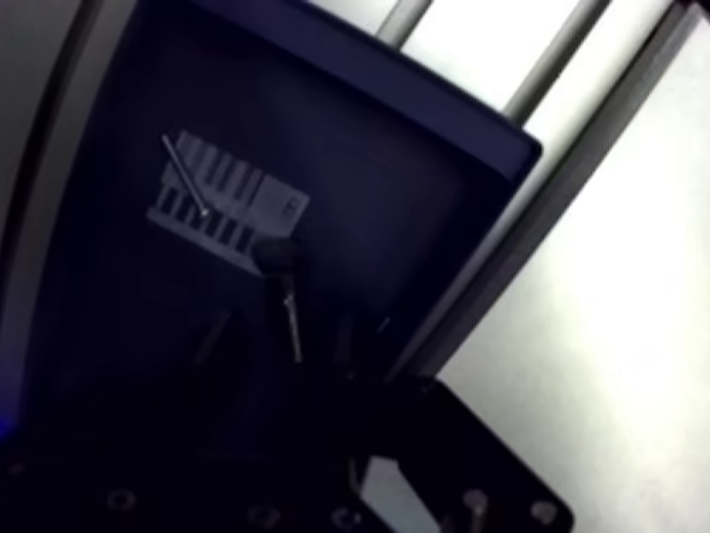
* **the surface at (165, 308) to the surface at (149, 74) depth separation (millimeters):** 38
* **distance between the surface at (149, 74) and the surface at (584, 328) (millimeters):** 184
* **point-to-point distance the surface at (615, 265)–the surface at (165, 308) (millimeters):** 173
